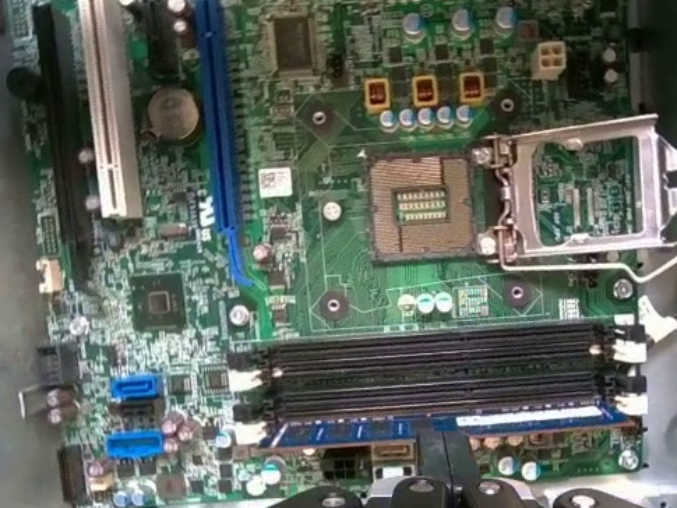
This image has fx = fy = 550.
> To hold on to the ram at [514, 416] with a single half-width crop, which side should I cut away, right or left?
left
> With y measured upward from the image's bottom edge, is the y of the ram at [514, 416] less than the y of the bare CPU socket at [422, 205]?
yes
